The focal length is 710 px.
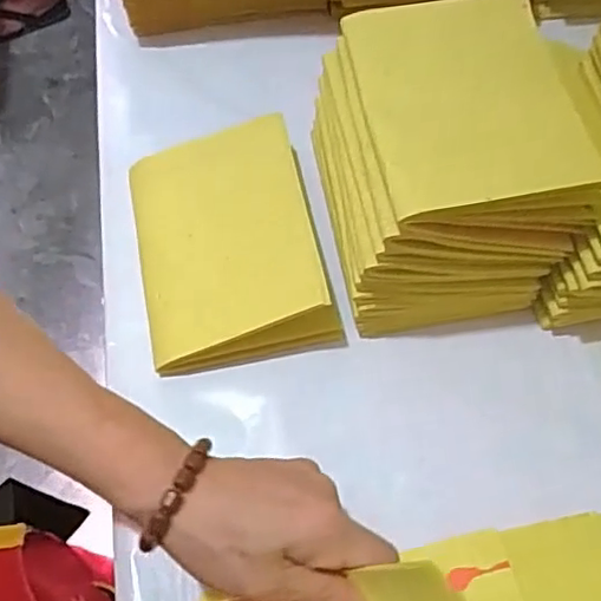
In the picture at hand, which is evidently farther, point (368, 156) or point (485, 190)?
point (368, 156)

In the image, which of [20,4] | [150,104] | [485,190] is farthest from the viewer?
[20,4]

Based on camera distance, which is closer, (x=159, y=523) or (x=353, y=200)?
(x=159, y=523)

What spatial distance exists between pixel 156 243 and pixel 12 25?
1.688 meters

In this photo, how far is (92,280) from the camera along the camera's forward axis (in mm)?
1518

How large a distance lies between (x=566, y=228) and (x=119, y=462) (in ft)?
0.844

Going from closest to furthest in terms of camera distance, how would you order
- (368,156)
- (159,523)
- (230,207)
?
(159,523) → (368,156) → (230,207)

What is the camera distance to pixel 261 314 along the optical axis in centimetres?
41.5

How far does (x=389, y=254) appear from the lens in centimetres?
38.4

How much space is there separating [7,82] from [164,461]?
1.851m

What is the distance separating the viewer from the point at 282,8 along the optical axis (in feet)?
1.911

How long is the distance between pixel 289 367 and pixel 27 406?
0.177m

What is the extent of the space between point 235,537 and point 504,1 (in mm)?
342

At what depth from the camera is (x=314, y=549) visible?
0.299m

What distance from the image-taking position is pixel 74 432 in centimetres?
30.5

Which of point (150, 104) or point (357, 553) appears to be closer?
point (357, 553)

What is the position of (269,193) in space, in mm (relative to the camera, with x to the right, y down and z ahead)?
(-20, -69, 456)

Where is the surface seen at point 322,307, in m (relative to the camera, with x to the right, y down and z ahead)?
(0.013, 0.004, 0.410)

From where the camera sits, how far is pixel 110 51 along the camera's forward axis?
0.564 metres

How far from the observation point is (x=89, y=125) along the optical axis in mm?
1719

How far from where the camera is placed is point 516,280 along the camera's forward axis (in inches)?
16.73

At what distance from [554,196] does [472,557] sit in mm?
187

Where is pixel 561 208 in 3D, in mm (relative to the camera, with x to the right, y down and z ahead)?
(135, -48, 368)
